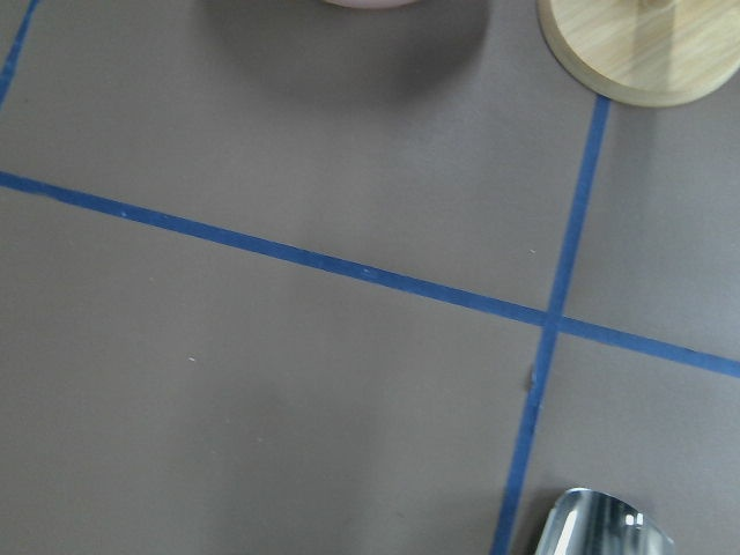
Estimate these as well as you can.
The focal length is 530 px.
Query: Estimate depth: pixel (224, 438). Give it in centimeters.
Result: Looks like 33.1 cm.
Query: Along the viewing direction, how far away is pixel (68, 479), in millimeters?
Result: About 328 mm from the camera.
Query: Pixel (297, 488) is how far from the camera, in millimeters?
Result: Roughly 327 mm from the viewpoint.
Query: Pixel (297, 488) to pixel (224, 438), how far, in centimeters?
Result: They're about 5.4 cm apart.
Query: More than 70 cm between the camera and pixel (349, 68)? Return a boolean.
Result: false
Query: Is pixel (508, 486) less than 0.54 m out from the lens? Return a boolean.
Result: true
